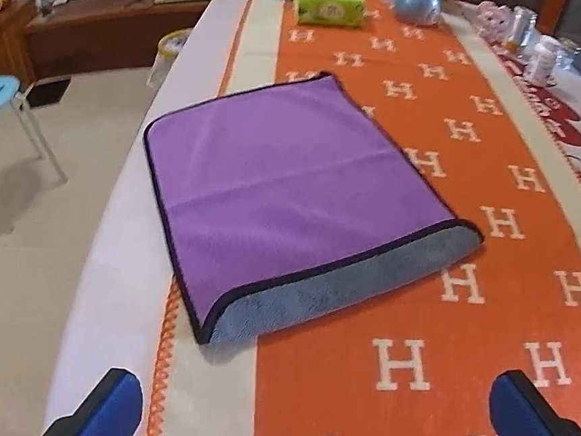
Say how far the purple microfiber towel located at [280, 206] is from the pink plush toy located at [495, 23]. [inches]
30.1 inches
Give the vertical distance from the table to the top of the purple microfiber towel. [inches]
1.2 inches
